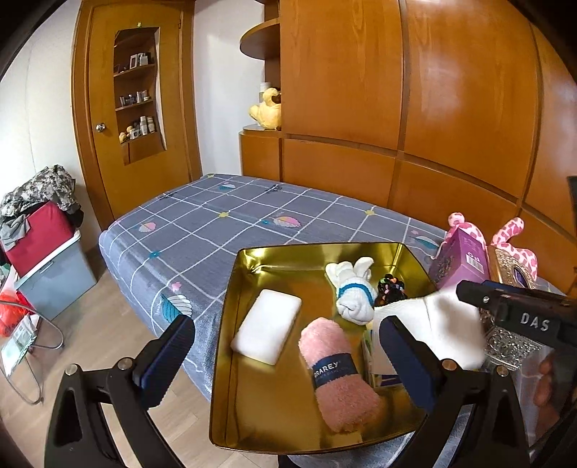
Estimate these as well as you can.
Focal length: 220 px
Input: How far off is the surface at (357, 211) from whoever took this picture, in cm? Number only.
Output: 54.7
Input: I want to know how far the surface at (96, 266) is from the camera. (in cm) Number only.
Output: 116.9
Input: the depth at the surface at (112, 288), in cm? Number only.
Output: 103.4
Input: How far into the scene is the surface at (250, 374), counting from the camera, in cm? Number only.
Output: 22.3
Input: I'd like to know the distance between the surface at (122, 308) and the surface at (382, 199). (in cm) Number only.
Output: 129.4
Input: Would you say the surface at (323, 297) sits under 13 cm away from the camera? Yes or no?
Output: No.
